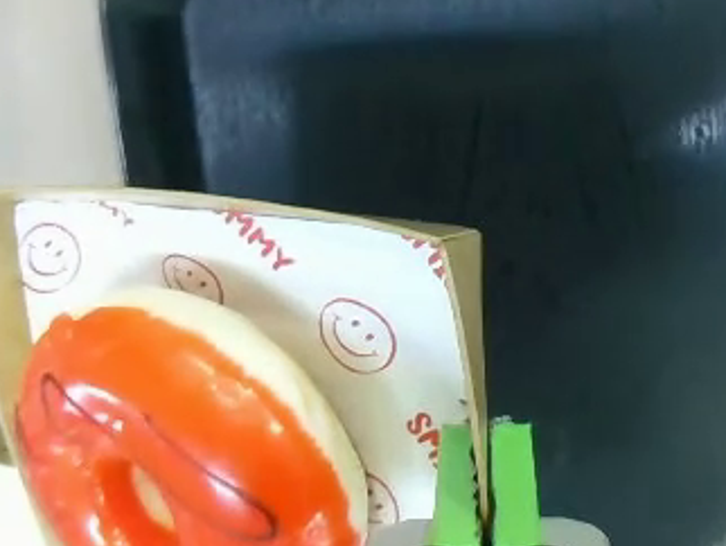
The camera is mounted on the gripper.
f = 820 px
> what depth is the red donut near x=186, y=459 at
No need to be exact.
15 centimeters.
> please estimate depth for pixel x=303, y=186
No need to be exact.
28 centimeters.
> distance camera the cardboard box near x=233, y=222
No need to be exact.
15 centimeters.
> Please report the distance between the lens and pixel x=501, y=353. No need to be exact.
28 centimeters.
> Check which of pixel x=307, y=271 and pixel x=515, y=307 is farther from the camera.
Pixel x=515, y=307.
